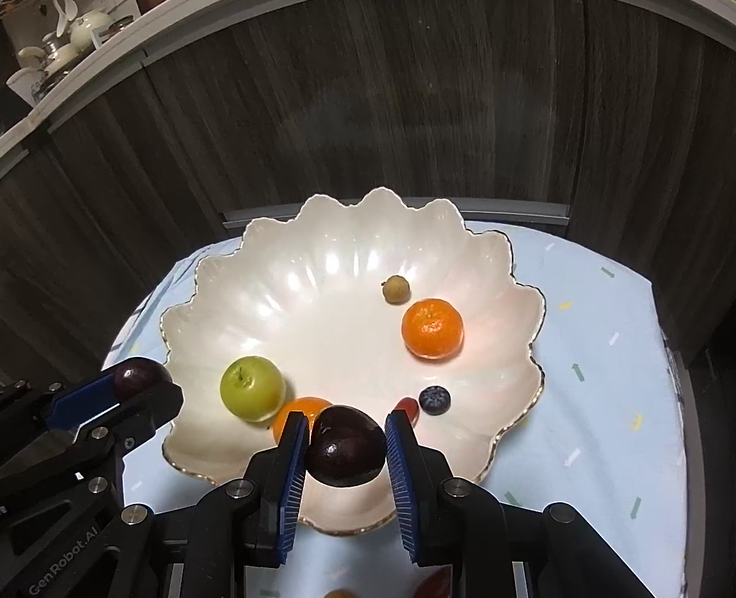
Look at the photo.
Between pixel (248, 420) and pixel (430, 290), the nearer to the camera turns out to be pixel (248, 420).
In this photo, of pixel (351, 455) and pixel (567, 253), the more distant one is pixel (567, 253).
Pixel (391, 157) is at a depth of 46.7 centimetres.
Measured from the camera, pixel (590, 256) is 30.4 centimetres away.
In this image, the depth of pixel (335, 85) is roughly 39.4 centimetres.
Going straight from pixel (590, 256) to pixel (248, 420) covers 34.3 centimetres.
Straight-line distance, pixel (567, 253) to pixel (351, 455): 31.2 centimetres.
